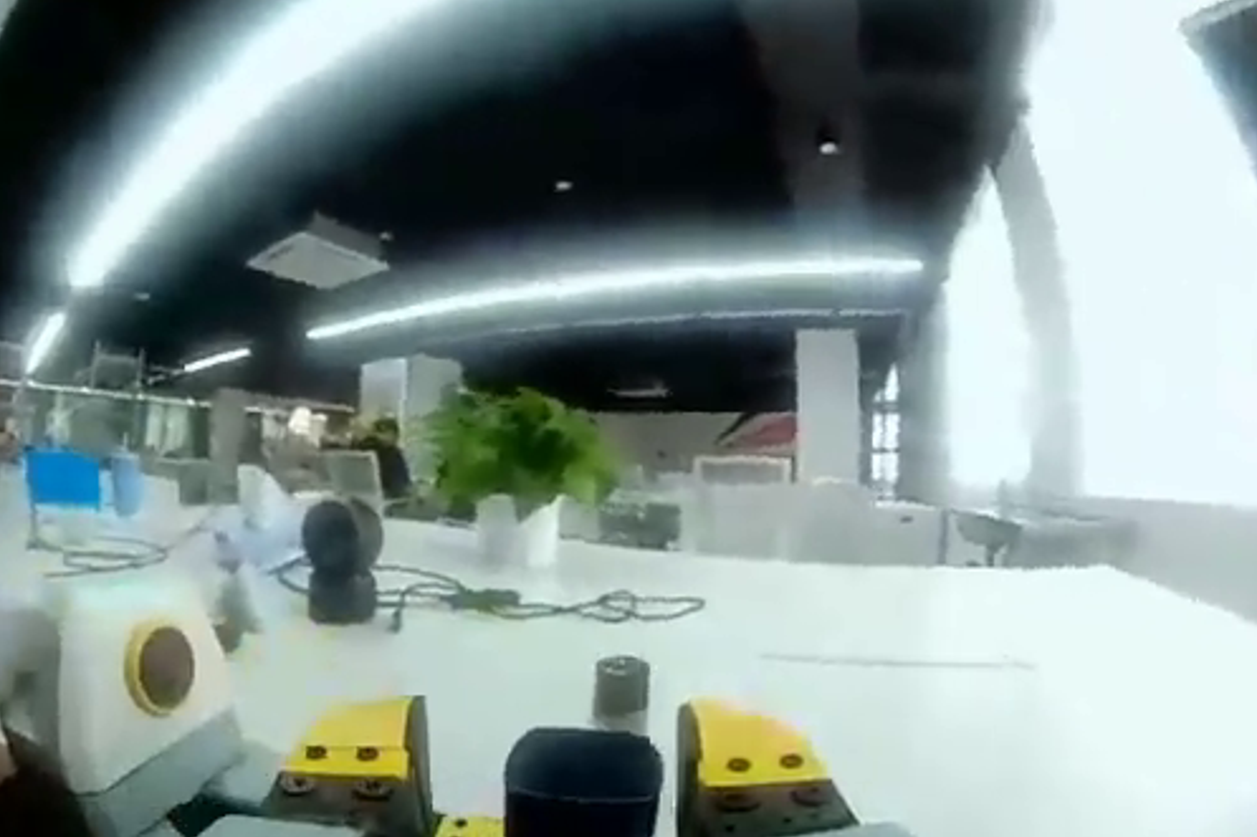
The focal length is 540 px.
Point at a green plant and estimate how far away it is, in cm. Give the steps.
Position in the image: (524, 446)
Edge pixels: (433, 453), (610, 453)
Size in the image = 610 - 433 = 177 px
Real size ~ 30.4 cm
Distance from the camera = focal length * real size / size in the image = 540 * 30.4 / 177 = 92.7 cm
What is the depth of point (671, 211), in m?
3.117
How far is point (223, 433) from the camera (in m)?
4.472
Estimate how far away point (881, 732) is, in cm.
29.6
